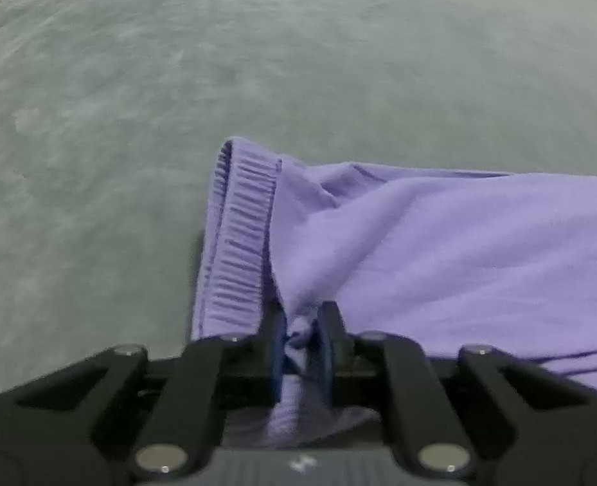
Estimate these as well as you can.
**Find a lilac knitted garment. Give the pixel, then the depth in inches. Answer "none" if you can't see it.**
515,268, 7 inches

**Is there a grey plush bed cover in view? (Y/N)**
Y

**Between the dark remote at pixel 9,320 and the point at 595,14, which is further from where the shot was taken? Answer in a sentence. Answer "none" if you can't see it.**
none

